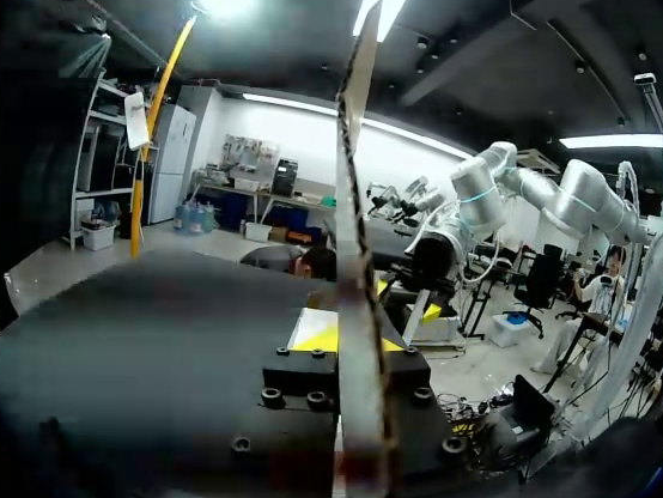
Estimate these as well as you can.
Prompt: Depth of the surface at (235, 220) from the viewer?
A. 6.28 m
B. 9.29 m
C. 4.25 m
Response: C

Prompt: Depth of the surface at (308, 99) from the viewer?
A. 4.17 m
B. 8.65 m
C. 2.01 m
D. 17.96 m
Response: A

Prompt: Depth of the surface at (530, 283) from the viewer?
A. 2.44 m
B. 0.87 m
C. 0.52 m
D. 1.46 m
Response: A

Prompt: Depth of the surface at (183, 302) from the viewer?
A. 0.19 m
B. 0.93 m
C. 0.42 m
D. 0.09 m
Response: C

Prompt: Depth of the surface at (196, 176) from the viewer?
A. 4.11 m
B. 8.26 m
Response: A

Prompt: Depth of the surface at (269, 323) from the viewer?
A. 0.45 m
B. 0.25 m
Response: A

